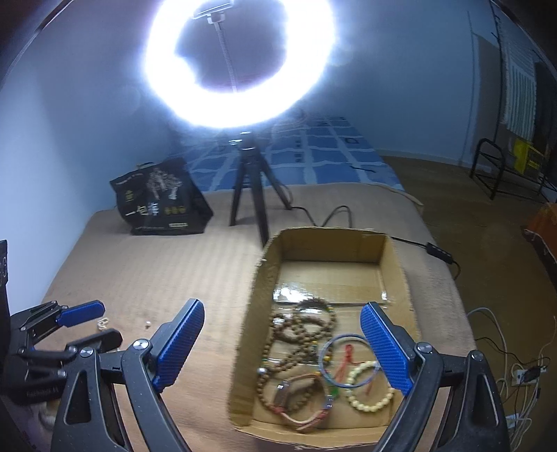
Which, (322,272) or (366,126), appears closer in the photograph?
(322,272)

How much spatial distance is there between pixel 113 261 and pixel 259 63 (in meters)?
0.50

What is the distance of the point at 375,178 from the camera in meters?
0.55

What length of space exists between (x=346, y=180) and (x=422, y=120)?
1.38 meters

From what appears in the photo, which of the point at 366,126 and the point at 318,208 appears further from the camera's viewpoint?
the point at 366,126

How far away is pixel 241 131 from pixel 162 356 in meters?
0.31

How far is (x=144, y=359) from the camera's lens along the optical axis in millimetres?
61

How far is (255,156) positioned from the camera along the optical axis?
1.041ft

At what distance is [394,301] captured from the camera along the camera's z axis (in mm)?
237

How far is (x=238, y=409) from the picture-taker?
0.512 ft

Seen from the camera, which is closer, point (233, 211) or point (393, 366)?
point (393, 366)

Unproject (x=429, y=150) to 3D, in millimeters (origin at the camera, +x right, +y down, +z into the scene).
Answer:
(1249, -765, 1348)

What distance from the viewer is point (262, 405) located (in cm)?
18.5

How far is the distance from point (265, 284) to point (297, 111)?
0.95 meters

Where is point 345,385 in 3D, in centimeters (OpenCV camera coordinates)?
(6.8, 15.1, 18.0)

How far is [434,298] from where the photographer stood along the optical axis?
0.26 metres

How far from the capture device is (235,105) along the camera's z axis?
25.1 centimetres

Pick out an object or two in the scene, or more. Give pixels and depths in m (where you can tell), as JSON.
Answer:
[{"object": "cream bead bracelet", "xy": [368, 386]}, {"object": "loose single bead", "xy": [148, 325], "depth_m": 0.275}, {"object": "blue bangle", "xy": [343, 360]}, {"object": "strap watch", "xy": [296, 395], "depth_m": 0.190}]
